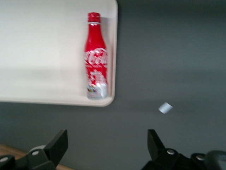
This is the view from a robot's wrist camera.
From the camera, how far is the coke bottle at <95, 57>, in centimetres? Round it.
30 centimetres
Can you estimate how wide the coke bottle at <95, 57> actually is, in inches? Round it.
2 inches
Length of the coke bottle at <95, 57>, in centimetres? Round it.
20 centimetres
